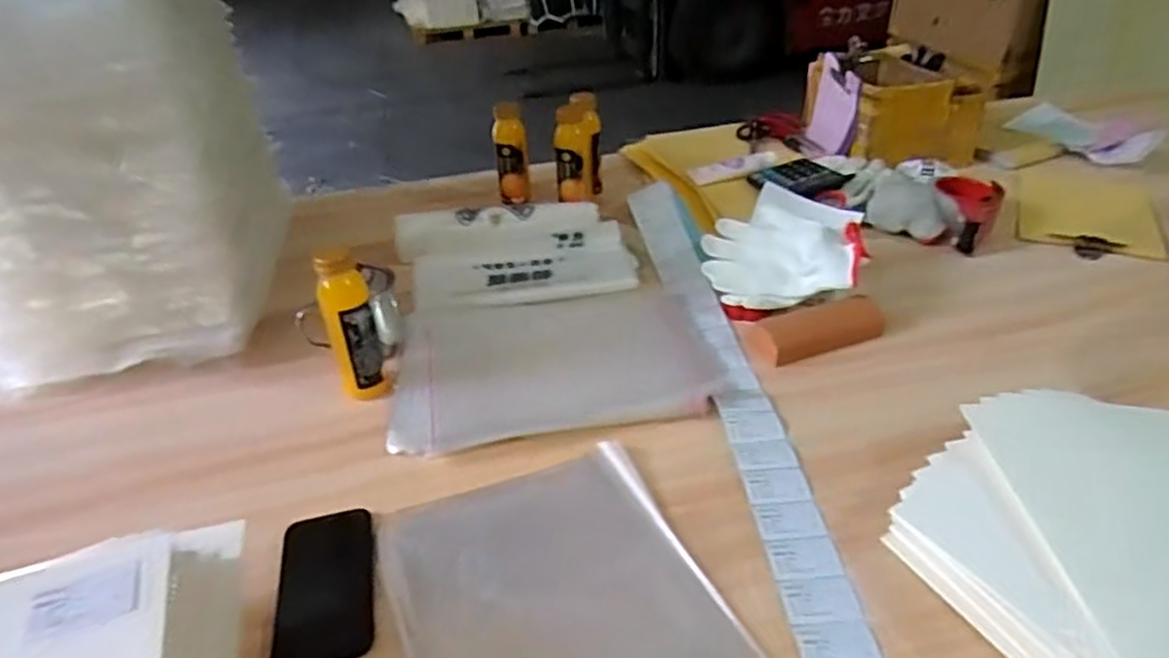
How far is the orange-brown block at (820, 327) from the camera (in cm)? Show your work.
Edges: (749, 349), (881, 311)
True span ≈ 16.2 cm
Apparent span = √((881 − 749)² + (349 − 311)²) = 137 px
Focal length ≈ 730 px
Depth = focal length × true span / apparent span = 730 × 16.2 / 137 = 86.3 cm
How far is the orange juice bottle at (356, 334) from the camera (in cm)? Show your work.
Edges: (332, 250), (367, 400)
True span ≈ 16.8 cm
Apparent span = √((367 − 332)² + (400 − 250)²) = 154 px
Depth = focal length × true span / apparent span = 730 × 16.8 / 154 = 79.6 cm
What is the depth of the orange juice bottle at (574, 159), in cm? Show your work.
Edges: (570, 104), (575, 202)
True span ≈ 14.9 cm
Apparent span = √((575 − 570)² + (202 − 104)²) = 98 px
Depth = focal length × true span / apparent span = 730 × 14.9 / 98 = 111.0 cm
